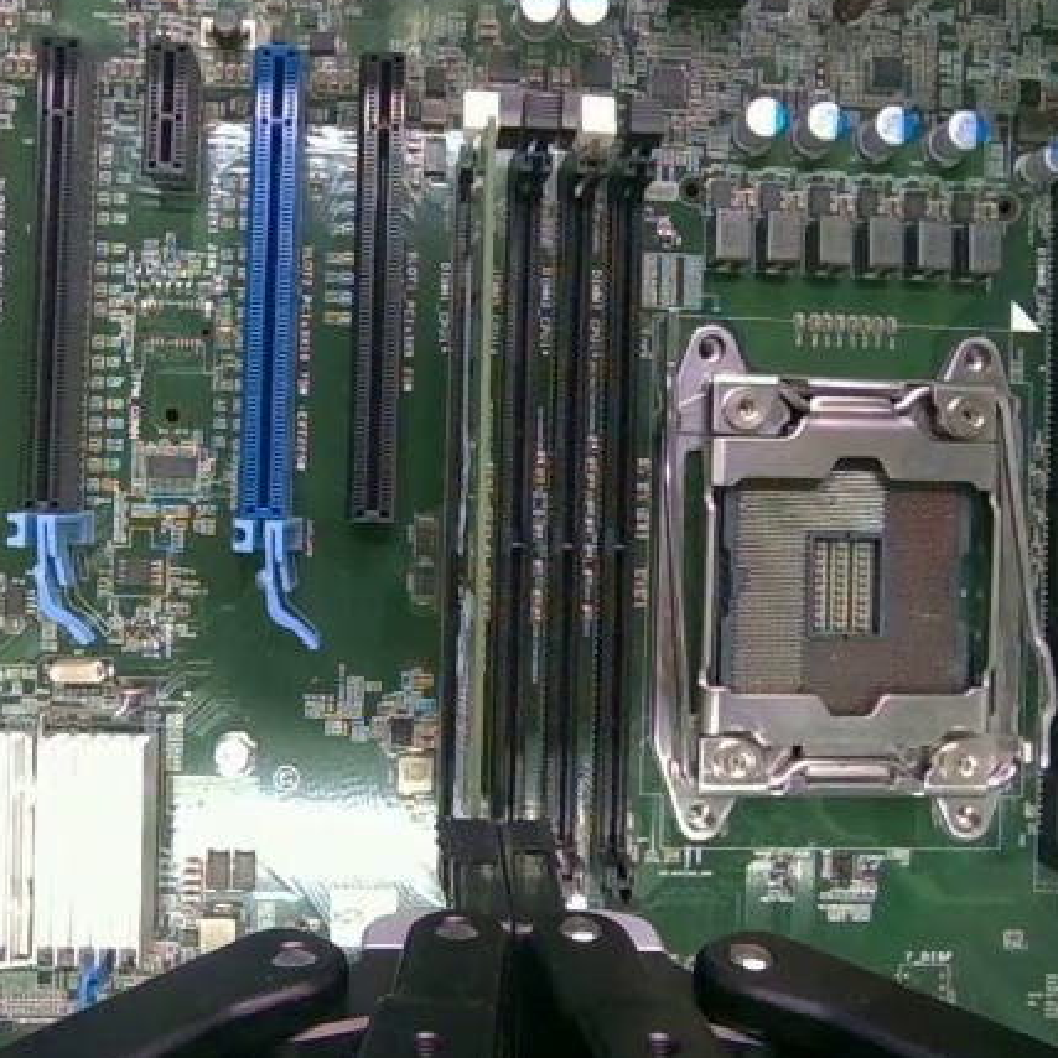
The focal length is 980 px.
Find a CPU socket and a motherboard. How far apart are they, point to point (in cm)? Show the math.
CPU socket: pixel (846, 628), depth ≈ 19.6 cm
Motherboard: pixel (323, 380), depth ≈ 19.3 cm
Difference across the image ≈ 11.6 cm
Depth difference = 19.6 − 19.3 = 0.3 cm
Distance = √(difference across the image² + depth difference²) = √(11.6² + 0.3²) = 11.6 cm
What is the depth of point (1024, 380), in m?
0.201
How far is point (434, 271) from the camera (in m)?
0.195
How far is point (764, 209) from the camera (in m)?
0.198
